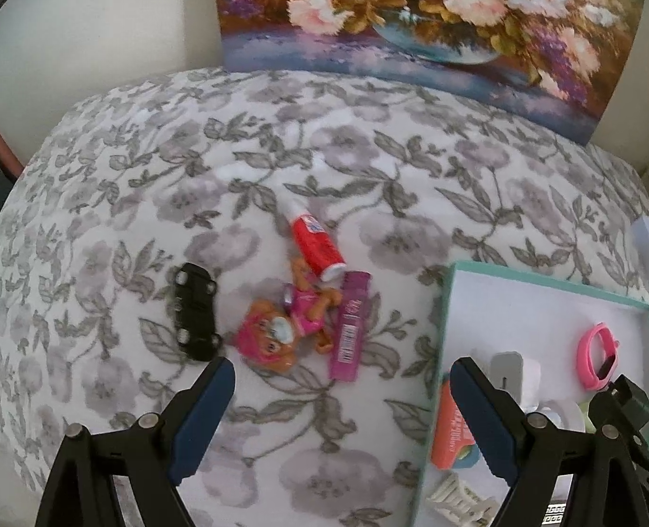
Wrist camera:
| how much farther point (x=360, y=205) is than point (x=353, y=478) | 3.5 inches |
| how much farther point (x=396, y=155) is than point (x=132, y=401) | 3.6 inches |
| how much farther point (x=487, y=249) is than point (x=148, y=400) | 1.7 inches |
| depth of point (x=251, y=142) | 11.6 inches |
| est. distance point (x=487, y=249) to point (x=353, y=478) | 8.5 inches |
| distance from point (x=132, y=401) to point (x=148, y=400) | 0.7 inches |
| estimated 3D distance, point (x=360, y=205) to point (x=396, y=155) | 3.0 inches |
